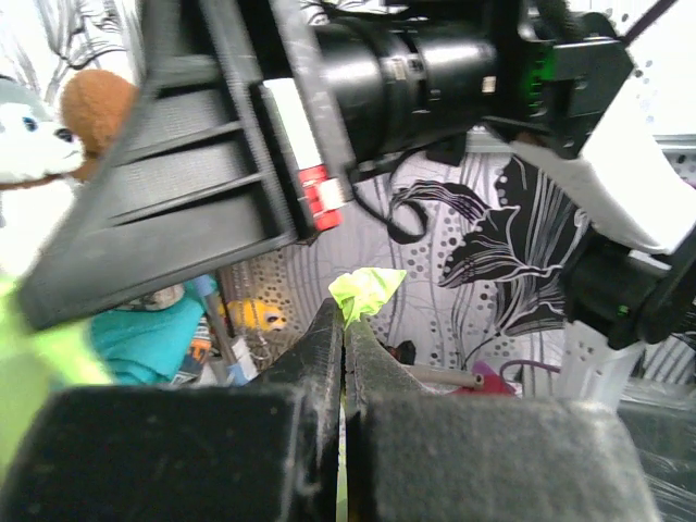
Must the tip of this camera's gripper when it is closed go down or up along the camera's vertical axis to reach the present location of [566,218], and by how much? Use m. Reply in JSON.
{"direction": "up", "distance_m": 0.098}

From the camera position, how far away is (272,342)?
2.823 ft

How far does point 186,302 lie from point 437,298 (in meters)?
0.48

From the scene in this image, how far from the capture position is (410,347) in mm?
930

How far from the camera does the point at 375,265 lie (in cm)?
86.8

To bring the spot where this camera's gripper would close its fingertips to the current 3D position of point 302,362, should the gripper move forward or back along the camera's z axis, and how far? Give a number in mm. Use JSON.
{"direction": "back", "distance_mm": 59}

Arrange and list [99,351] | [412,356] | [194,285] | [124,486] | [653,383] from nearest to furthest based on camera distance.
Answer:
1. [124,486]
2. [99,351]
3. [194,285]
4. [653,383]
5. [412,356]

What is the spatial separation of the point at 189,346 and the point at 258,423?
623mm

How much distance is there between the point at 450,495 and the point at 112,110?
61.8 cm

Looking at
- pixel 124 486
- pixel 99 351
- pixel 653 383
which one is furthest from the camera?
pixel 653 383

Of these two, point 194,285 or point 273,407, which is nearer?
point 273,407

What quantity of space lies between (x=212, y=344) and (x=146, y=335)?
0.393 feet

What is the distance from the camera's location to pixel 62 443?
0.03m

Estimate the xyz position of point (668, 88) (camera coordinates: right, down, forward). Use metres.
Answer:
(0.431, -0.241, 0.561)

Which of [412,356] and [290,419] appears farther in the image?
[412,356]

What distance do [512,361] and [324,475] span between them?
0.89 meters

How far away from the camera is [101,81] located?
0.53 meters

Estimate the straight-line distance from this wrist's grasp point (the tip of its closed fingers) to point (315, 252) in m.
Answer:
0.76

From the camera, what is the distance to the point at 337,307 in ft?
0.45

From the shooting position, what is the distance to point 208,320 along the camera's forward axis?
66.3 cm

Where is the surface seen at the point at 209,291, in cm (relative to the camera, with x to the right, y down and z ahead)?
(-21.4, 3.7, 65.4)

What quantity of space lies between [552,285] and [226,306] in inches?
24.64

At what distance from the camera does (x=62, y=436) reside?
0.105ft

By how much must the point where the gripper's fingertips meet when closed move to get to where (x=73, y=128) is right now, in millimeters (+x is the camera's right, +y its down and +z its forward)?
(-337, -187, 366)

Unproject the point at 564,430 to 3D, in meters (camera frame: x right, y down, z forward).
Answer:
(0.017, 0.013, 0.033)

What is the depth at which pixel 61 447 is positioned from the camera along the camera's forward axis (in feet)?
0.10

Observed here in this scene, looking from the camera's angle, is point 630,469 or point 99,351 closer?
point 630,469
